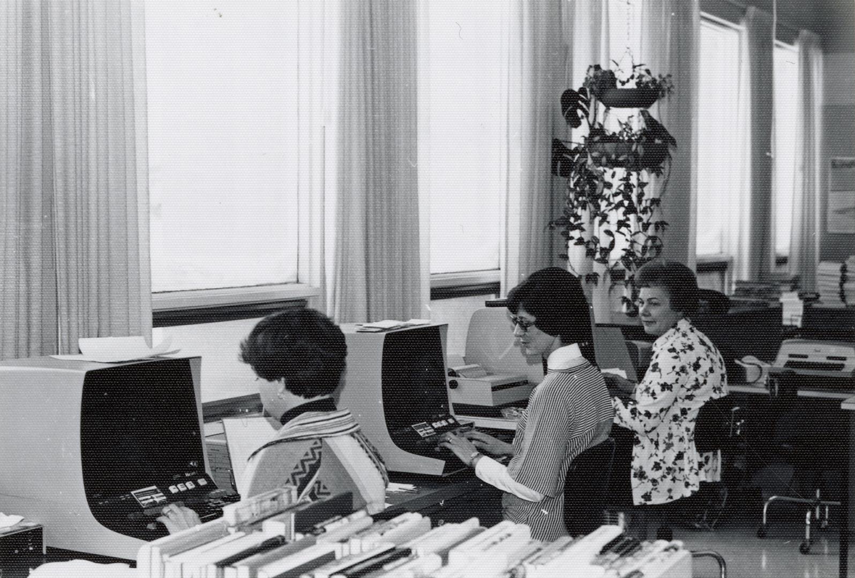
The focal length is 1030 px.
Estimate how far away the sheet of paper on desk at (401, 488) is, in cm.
308.6
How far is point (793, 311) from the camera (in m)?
6.445
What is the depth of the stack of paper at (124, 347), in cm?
257.4
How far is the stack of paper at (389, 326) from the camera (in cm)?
351.4
